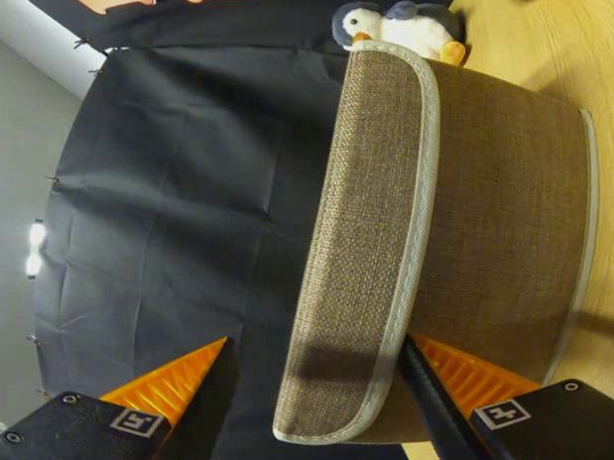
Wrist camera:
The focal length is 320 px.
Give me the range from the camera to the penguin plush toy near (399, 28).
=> Roughly 0.380 m.
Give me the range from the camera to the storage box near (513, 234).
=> Roughly 0.152 m.
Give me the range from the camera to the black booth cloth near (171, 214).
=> Roughly 0.972 m.
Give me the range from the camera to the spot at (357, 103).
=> Roughly 0.132 m.
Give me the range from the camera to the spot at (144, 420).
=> Roughly 0.071 m.
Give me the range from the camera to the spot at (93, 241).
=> Roughly 0.992 m.
